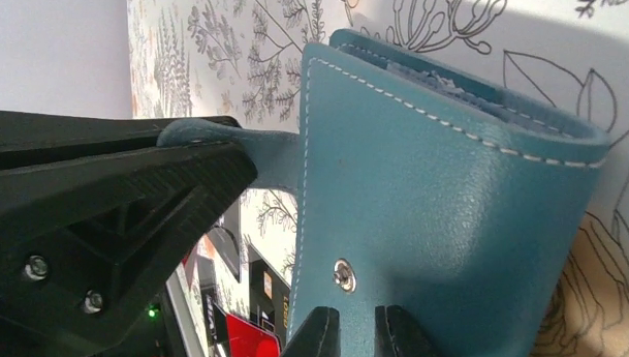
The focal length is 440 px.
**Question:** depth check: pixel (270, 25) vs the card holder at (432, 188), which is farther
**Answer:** Probably pixel (270, 25).

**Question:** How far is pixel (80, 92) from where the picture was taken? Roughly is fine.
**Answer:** Somewhere near 63 cm.

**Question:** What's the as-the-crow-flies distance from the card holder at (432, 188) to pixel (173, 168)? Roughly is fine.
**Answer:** 8 cm or so.

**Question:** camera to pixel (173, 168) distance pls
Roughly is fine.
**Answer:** Close to 12 cm.

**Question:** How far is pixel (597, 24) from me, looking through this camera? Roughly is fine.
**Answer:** Maybe 6 cm.

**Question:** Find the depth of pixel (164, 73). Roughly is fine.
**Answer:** 39 cm from the camera.

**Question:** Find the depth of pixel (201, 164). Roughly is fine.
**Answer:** 13 cm or so.

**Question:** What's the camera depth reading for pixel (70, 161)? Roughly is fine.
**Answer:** About 12 cm.

